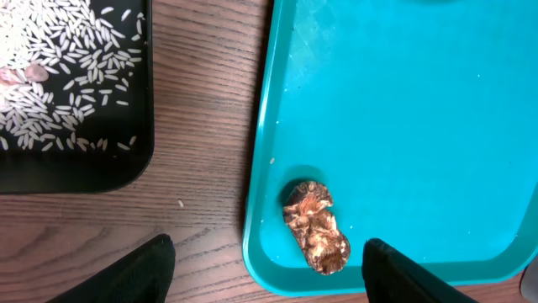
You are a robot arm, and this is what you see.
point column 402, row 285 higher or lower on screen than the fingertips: Lower.
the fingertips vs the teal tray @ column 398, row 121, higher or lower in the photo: Lower.
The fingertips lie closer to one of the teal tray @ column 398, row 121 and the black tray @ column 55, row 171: the black tray.
